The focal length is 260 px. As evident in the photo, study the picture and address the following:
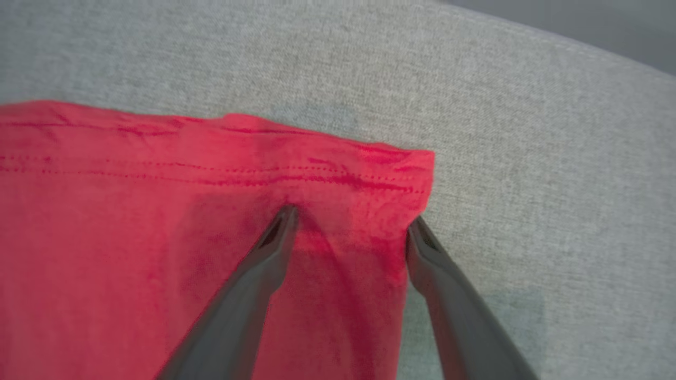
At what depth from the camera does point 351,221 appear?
0.334 feet

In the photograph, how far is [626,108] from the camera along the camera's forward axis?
114 mm
